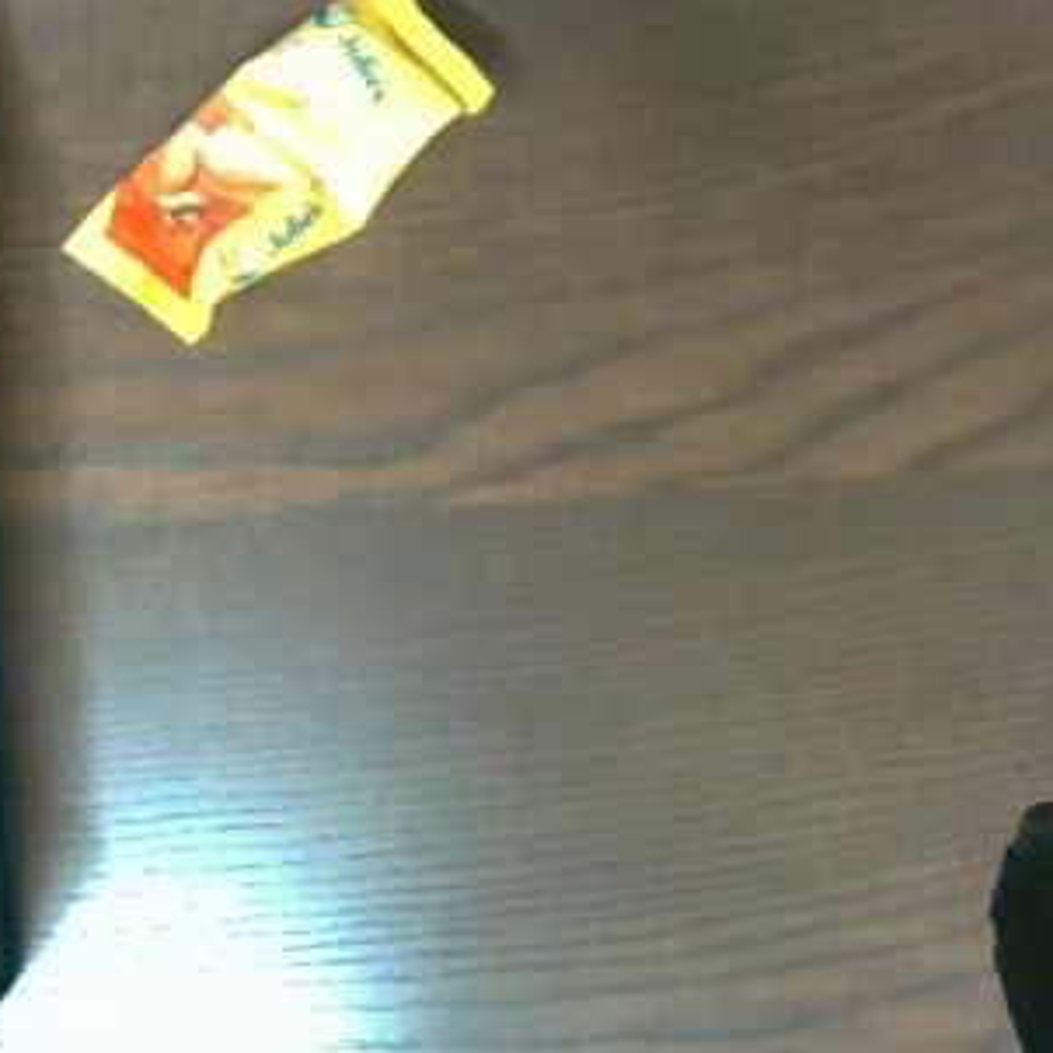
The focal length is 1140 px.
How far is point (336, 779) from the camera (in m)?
0.34
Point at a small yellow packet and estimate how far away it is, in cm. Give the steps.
Pixel: (259, 186)
Endpoints: (137, 300), (432, 24)
Size in the image = √((432 − 137)² + (300 − 24)²) = 404 px
True size ≈ 11.6 cm
Depth = focal length × true size ÷ size in the image = 1140 × 11.6 ÷ 404 = 32.7 cm
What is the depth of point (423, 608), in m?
0.34
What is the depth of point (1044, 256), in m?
0.35
